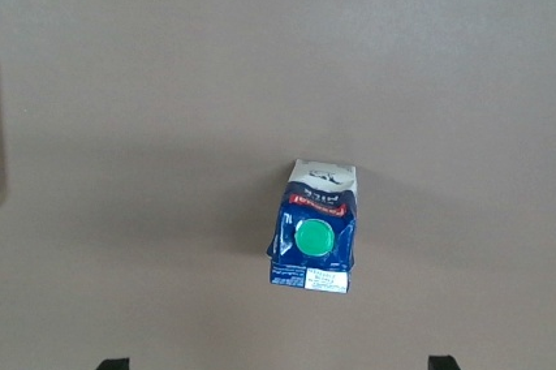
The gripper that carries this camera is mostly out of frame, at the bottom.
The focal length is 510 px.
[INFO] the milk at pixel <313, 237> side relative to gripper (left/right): Right
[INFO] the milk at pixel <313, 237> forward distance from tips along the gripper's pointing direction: 28.1 cm
